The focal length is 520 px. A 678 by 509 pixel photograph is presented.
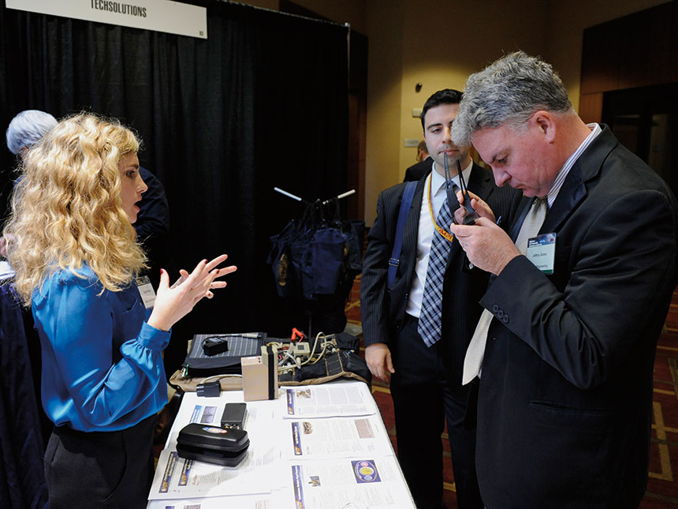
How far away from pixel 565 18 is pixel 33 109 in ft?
25.7

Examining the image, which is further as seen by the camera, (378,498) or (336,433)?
(336,433)

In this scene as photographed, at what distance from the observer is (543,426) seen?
3.55 feet

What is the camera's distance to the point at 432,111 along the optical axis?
71.8 inches

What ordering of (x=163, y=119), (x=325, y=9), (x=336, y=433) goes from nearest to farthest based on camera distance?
(x=336, y=433) → (x=163, y=119) → (x=325, y=9)

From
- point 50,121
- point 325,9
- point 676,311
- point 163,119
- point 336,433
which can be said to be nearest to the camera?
point 336,433

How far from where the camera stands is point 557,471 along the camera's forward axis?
1.08 metres

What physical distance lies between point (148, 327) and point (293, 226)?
2242 millimetres

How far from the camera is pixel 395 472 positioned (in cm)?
121

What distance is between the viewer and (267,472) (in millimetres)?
1209

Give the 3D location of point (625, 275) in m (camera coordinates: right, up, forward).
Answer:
(0.52, -0.04, 0.94)

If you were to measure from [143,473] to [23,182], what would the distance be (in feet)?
2.57

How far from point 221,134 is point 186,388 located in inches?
83.4

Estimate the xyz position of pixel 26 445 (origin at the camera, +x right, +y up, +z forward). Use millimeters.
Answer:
(-1204, -735, 2001)

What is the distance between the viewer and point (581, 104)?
767cm

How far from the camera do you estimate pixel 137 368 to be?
1.14 metres

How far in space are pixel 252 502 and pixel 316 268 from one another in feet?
6.77

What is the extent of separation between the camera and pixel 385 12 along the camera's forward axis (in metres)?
7.85

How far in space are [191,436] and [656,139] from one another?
7125 mm

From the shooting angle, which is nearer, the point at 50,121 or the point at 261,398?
the point at 261,398

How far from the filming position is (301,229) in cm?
331

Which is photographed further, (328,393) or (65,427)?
(328,393)

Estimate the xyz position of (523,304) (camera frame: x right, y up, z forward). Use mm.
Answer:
(371, -100, 1043)
